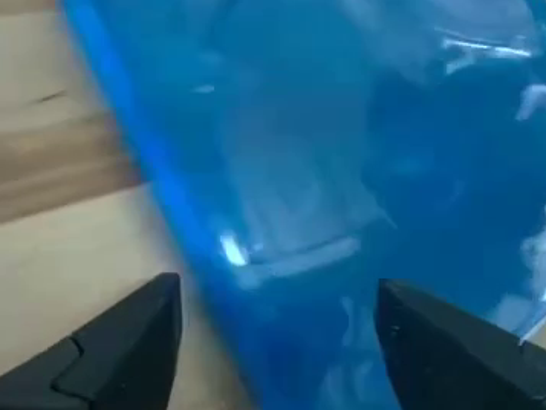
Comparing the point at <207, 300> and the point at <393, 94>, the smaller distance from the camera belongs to the point at <207, 300>.
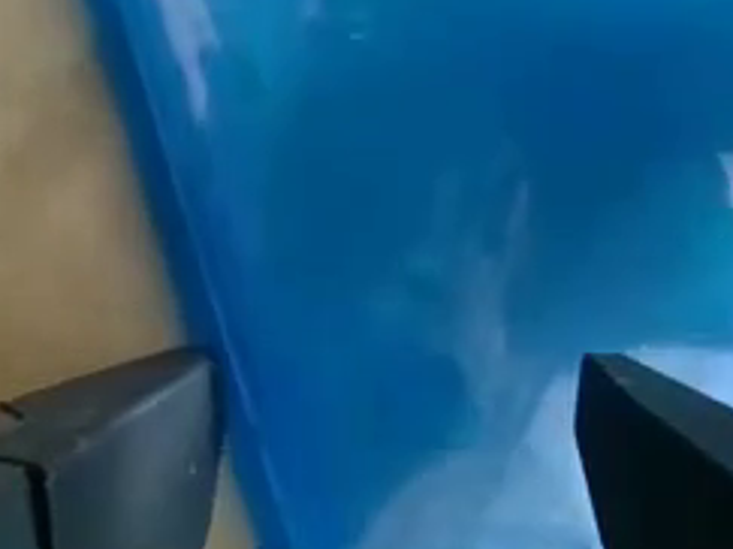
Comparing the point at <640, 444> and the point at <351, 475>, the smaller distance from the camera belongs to the point at <640, 444>.
